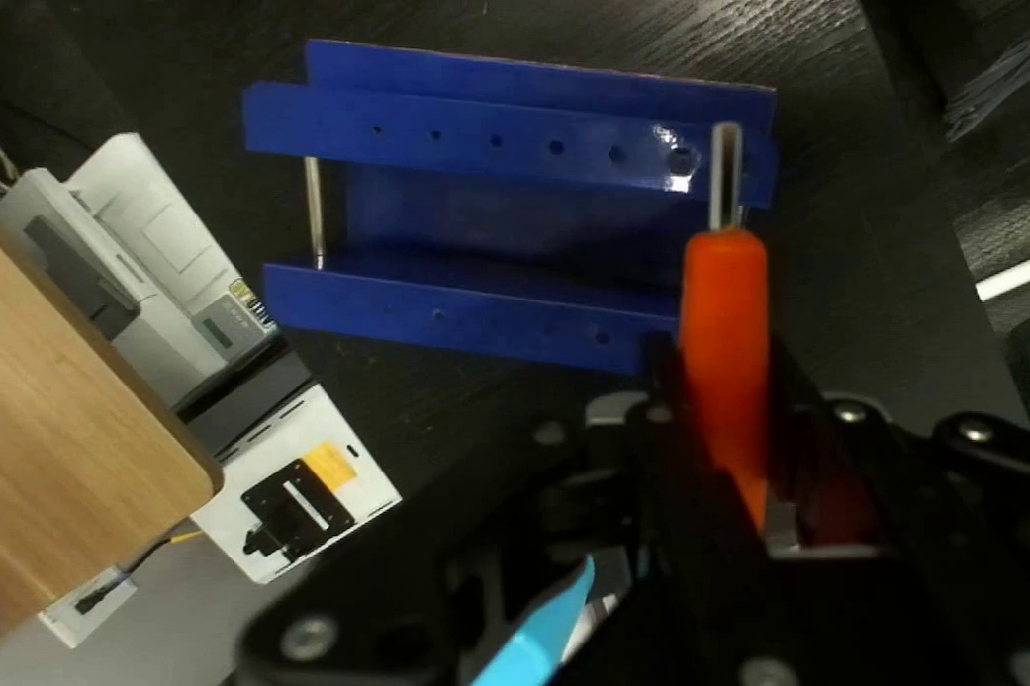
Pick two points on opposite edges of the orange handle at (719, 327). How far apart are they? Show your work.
Physical span ~ 1.9 cm
Opposite edges: (679, 328), (770, 327)
Span in pixels = sqrt((770 - 679)**2 + (328 - 327)**2) = 91 px
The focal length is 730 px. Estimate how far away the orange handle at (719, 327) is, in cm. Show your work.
Distance = focal length * physical span / span in pixels = 730 * 1.9 / 91 = 15.2 cm
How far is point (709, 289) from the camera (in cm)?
15.0
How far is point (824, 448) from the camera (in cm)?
12.0
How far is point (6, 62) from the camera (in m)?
1.30
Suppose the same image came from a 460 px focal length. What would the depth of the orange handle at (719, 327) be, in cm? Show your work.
Distance = focal length * physical span / span in pixels = 460 * 1.9 / 91 = 9.6 cm
